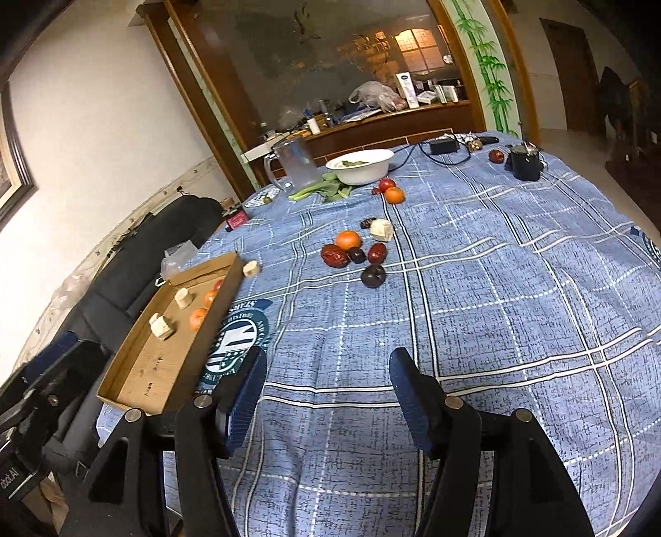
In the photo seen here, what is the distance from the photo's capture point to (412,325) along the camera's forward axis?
0.223 metres

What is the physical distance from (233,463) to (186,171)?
5.959ft

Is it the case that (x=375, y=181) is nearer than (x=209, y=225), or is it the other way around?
(x=375, y=181)

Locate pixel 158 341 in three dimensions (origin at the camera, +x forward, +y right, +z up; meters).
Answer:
(0.364, -0.293, -0.099)

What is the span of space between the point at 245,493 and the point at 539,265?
343 millimetres

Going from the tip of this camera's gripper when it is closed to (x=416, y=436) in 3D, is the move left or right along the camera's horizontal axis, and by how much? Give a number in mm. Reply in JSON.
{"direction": "right", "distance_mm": 29}

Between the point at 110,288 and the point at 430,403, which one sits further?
the point at 110,288

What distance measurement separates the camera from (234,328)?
0.324 metres

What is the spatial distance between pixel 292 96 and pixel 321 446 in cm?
150.9

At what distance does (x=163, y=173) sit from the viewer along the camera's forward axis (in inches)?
51.27

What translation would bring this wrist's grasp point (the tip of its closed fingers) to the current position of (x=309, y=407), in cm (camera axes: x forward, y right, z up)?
(6.9, -1.5, -6.8)

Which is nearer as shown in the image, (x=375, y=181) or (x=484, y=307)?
(x=484, y=307)

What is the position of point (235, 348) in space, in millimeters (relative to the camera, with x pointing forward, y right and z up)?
(293, -113, -78)

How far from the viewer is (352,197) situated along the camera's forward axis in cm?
47.0

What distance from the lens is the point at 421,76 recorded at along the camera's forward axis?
0.793 metres

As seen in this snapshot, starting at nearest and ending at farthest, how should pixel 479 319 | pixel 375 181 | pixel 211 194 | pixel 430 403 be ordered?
1. pixel 430 403
2. pixel 479 319
3. pixel 375 181
4. pixel 211 194

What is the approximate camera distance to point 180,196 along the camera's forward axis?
4.300ft

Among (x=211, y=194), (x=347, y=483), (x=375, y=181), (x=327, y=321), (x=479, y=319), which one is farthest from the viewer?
(x=211, y=194)

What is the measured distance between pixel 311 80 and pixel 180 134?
102.5 cm

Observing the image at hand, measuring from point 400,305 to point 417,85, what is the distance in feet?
3.782

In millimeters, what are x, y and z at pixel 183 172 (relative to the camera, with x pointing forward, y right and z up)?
(1424, -985, 778)

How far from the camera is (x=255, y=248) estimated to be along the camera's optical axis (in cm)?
47.5

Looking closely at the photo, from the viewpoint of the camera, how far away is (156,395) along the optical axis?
26.9cm

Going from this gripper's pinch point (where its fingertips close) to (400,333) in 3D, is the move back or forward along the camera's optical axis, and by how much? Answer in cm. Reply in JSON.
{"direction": "forward", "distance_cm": 9.3}

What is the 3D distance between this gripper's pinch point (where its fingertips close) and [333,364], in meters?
0.103

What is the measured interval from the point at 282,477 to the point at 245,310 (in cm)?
23.8

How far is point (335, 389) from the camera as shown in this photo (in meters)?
0.204
